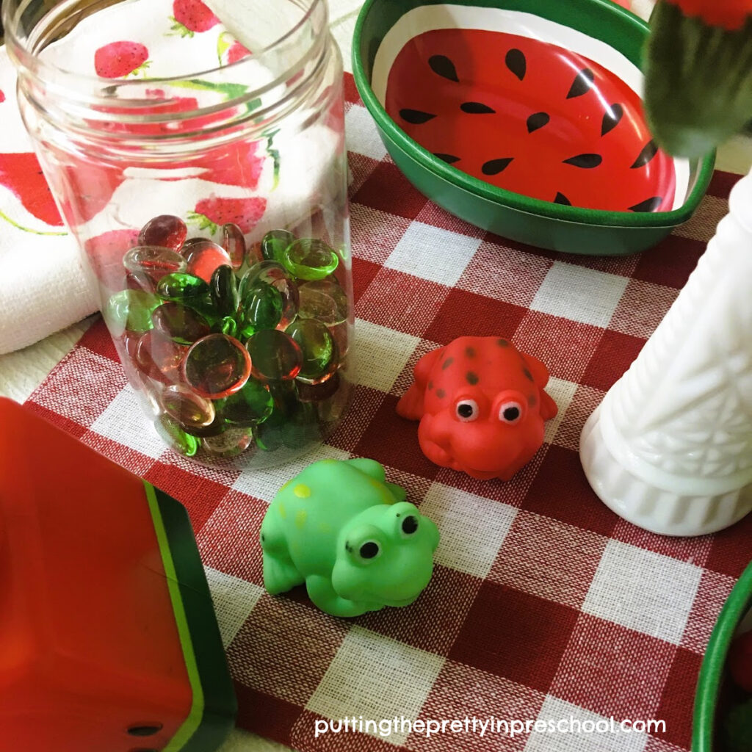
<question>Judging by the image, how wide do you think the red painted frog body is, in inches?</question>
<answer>1.6</answer>
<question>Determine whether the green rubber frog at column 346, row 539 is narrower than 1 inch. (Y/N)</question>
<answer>N</answer>
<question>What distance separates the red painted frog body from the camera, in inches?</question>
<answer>14.6</answer>
